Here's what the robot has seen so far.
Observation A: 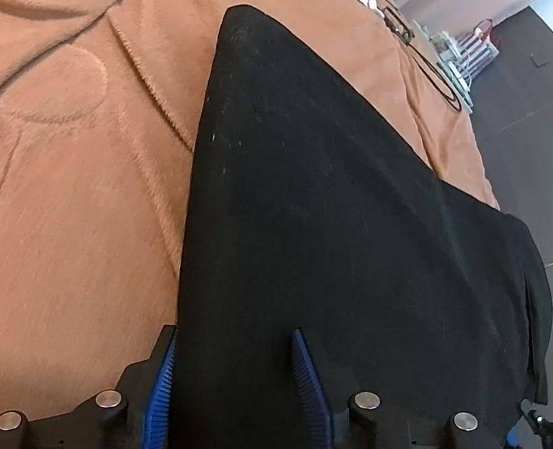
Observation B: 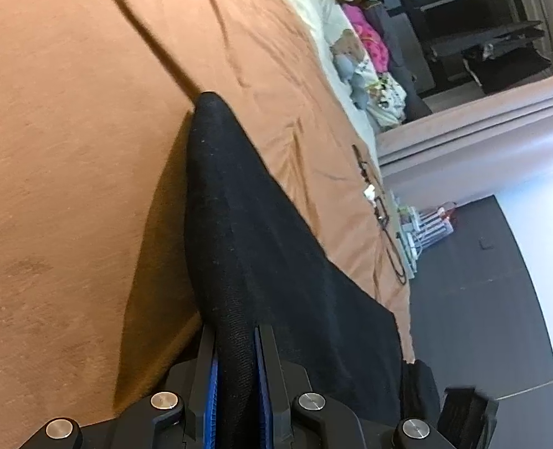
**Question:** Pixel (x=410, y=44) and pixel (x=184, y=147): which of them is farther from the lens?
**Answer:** pixel (x=410, y=44)

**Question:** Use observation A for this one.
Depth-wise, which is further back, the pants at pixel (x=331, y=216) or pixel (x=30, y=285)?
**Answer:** the pants at pixel (x=331, y=216)

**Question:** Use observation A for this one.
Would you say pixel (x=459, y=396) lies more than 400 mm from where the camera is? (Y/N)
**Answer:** N

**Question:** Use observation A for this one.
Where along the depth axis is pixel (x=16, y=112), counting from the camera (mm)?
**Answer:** 99 mm

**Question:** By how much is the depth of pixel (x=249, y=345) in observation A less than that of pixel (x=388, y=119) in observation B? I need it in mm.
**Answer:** 1675 mm

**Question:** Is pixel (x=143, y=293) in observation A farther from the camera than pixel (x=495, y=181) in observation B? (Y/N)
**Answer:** N

